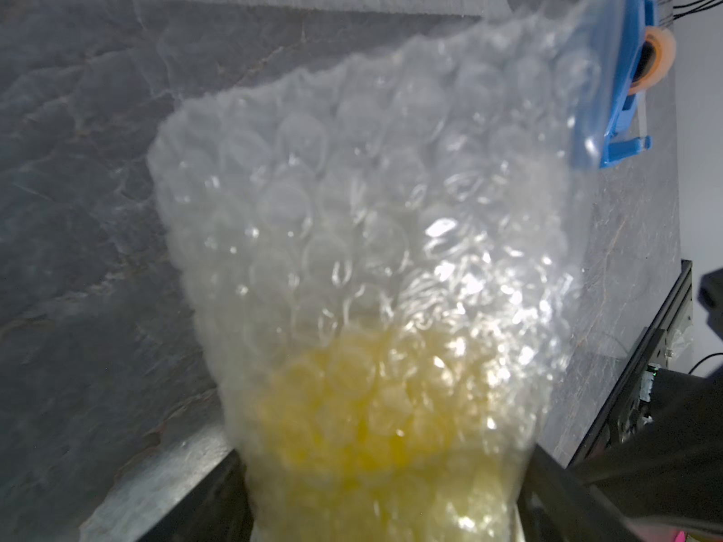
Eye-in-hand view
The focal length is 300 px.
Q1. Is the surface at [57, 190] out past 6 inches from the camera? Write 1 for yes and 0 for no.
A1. 0

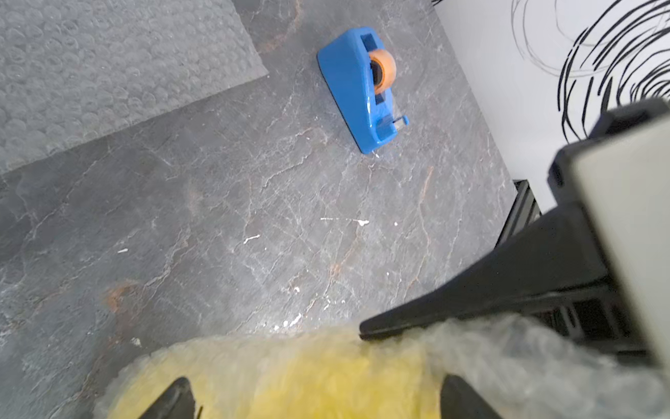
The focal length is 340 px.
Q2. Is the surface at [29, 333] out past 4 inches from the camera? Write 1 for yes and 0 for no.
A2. 1

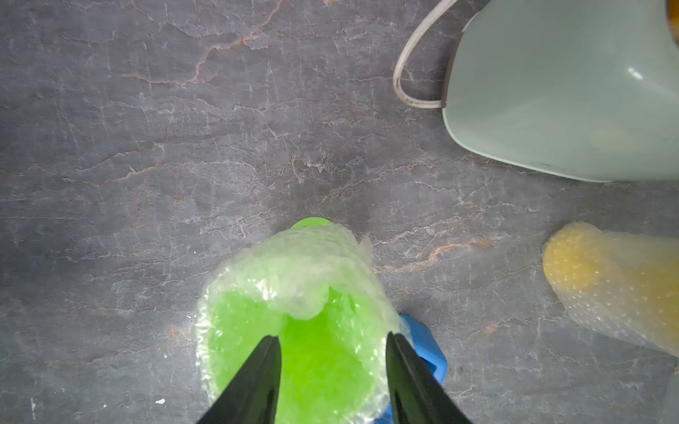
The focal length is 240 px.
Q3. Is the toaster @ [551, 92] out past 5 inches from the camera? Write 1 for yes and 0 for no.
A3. 1

